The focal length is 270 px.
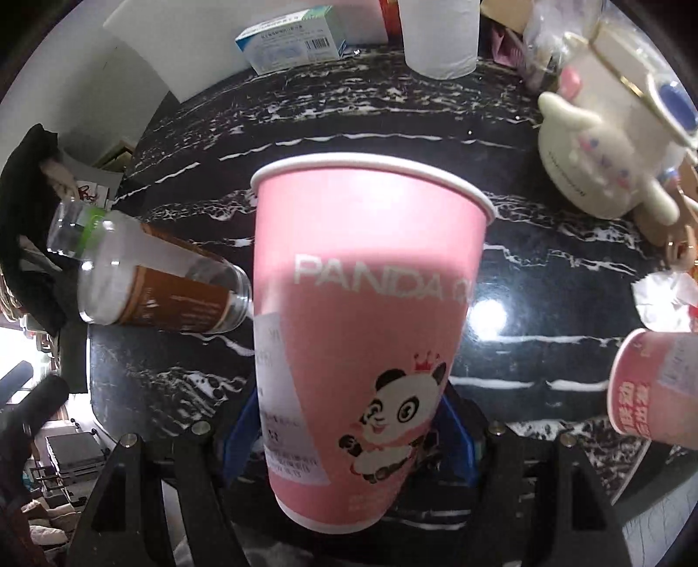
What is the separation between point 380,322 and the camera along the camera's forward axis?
0.064 metres

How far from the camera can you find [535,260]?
0.490 feet

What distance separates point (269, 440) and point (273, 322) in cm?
4.9

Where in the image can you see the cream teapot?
[606, 144]

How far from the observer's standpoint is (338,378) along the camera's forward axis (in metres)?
0.068

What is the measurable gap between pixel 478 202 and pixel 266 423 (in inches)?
3.96

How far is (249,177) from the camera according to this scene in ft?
0.717

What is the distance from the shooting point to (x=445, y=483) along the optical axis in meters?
0.143

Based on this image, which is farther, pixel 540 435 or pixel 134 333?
pixel 134 333

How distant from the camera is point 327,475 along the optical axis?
79 millimetres

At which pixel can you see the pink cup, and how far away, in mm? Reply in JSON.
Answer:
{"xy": [366, 340], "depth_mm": 65}

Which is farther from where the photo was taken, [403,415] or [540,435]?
[540,435]

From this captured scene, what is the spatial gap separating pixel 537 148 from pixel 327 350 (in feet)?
0.776

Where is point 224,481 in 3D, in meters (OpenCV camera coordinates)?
(-0.038, 0.057, 0.064)

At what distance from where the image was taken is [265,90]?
241mm

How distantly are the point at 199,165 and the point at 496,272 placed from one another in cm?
31.1

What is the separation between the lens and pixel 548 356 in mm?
138

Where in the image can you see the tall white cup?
(438,34)

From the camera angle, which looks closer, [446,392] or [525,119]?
[446,392]

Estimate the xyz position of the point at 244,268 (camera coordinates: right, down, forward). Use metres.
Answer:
(-0.082, -0.026, 0.203)
